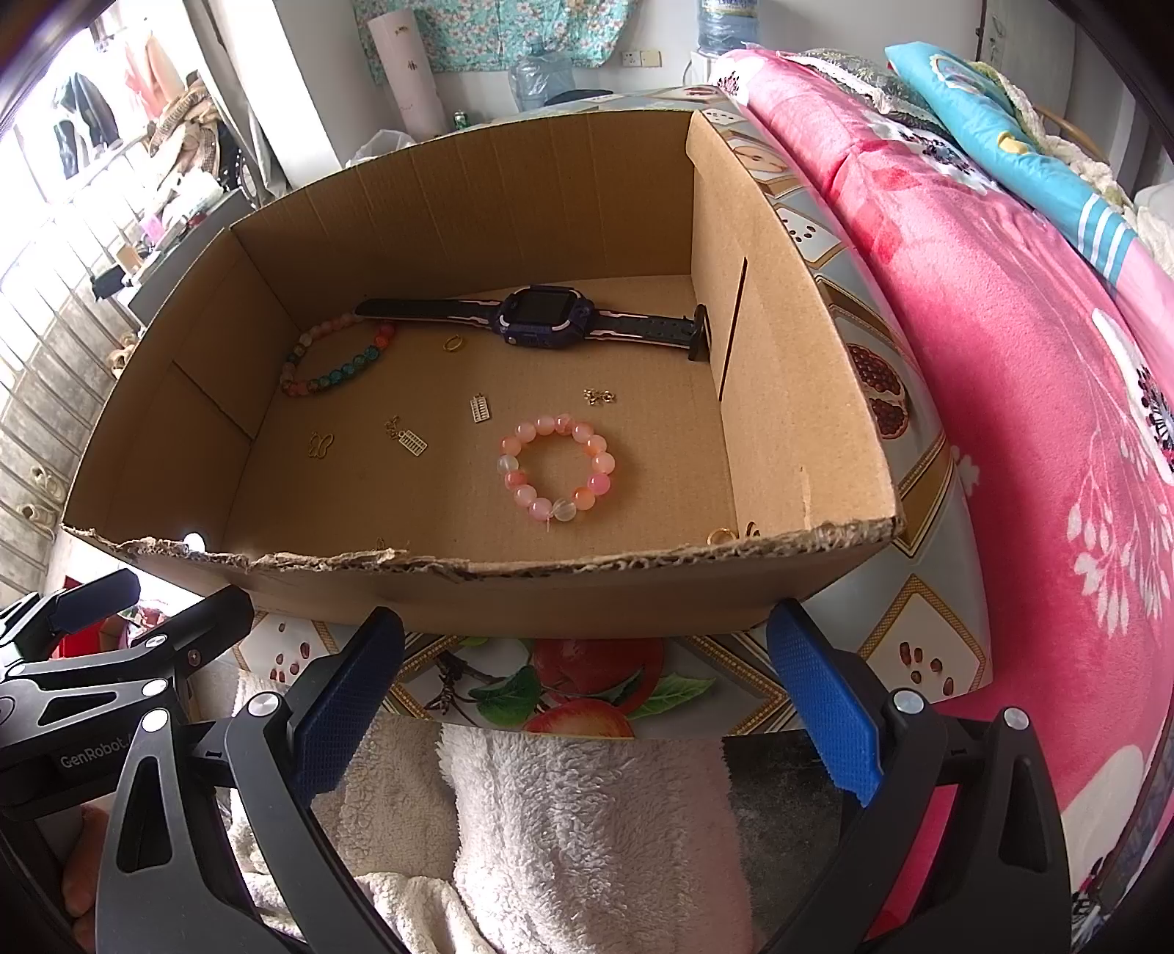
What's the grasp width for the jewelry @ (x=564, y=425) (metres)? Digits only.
0.048
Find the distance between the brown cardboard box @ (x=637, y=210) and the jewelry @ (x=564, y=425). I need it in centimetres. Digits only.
13.4
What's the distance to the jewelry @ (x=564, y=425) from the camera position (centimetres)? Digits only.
20.6
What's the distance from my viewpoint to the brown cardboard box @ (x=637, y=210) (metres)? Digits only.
0.218
